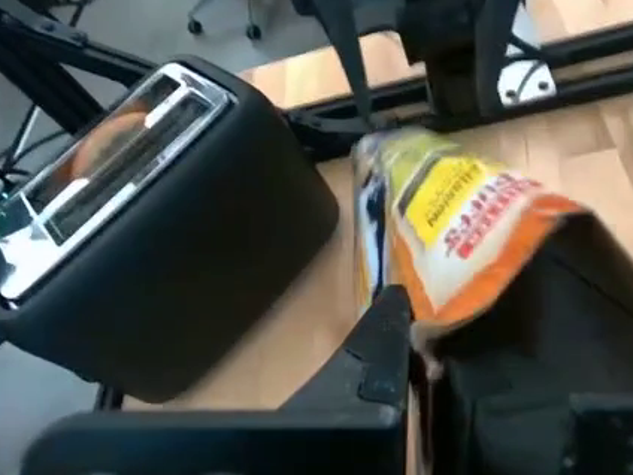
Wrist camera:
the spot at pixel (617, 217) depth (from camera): 38 centimetres
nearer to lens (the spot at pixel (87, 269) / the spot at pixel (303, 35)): the spot at pixel (87, 269)
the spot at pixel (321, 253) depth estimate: 47 centimetres
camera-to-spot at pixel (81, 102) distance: 46 centimetres
